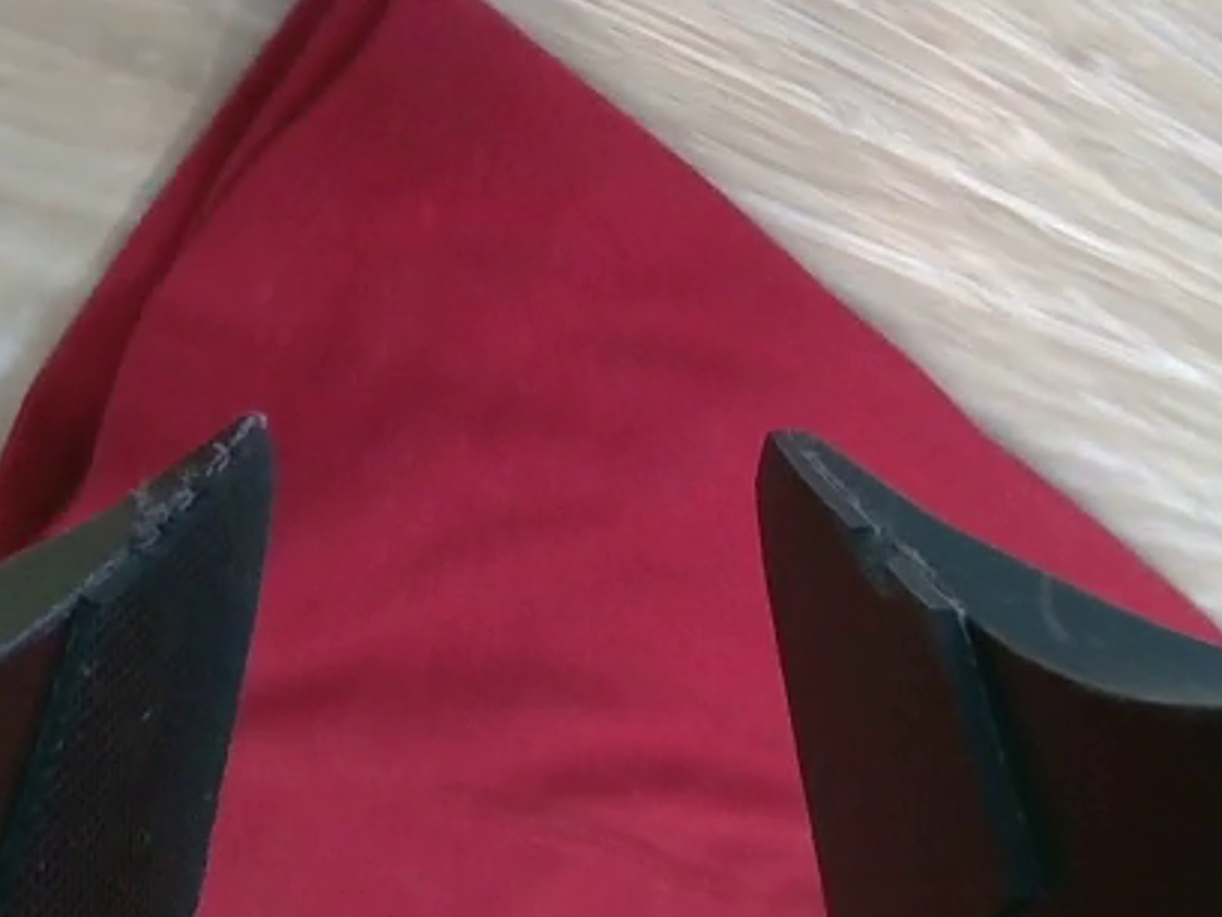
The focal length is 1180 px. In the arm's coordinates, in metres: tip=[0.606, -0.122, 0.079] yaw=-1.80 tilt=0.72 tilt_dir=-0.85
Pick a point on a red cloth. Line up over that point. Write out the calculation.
Red cloth: at (519, 343)
Where the gripper would land: (370, 317)
Error right in the picture ≈ 0.027 m
Error up in the picture ≈ -0.009 m
Picture right, in the arm's axes = (cos(yaw), sin(yaw)) = (cos(-1.80), sin(-1.80)) = (-0.227, -0.974)
Picture up, in the arm's axes = (-sin(yaw), cos(yaw)) = (0.974, -0.227)
Move = error right * picture right + error up * picture up = 0.027 * (-0.227, -0.974) + (-0.009) * (0.974, -0.227) = (-0.015, -0.024) m
Target = tip + move = (0.606, -0.122) + (-0.015, -0.024) = (0.591, -0.146) m
Length of the move = sqrt((-0.015)^2 + (-0.024)^2) = 0.028 m
Lined up to begin with (within 0.02 m)? 0.028 >= 0.02, so no
